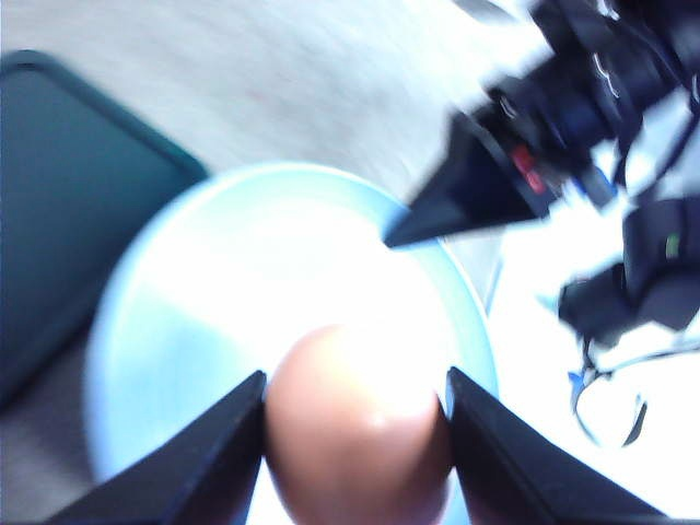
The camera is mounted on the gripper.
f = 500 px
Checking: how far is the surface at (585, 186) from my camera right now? 251 mm
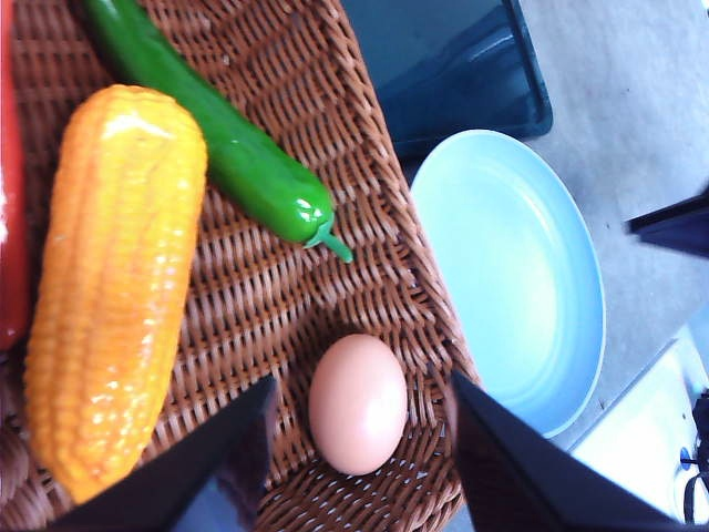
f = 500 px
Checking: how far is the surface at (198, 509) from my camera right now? 77 mm
